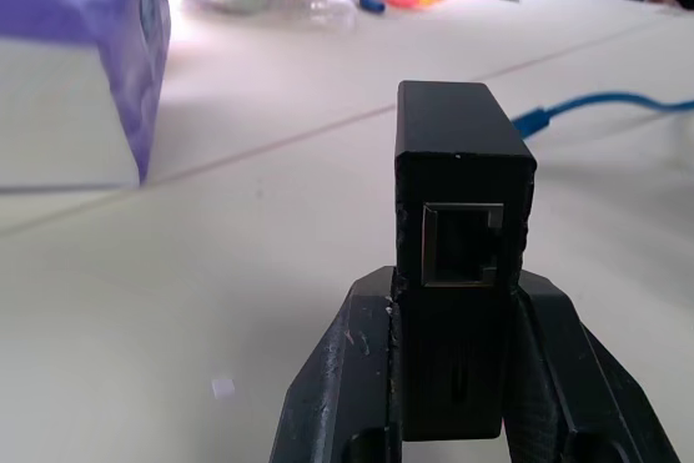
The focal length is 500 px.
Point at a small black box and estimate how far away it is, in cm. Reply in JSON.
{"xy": [459, 207], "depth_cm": 7.4}
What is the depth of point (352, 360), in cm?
6.6
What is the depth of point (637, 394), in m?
0.07
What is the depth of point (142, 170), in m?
0.17
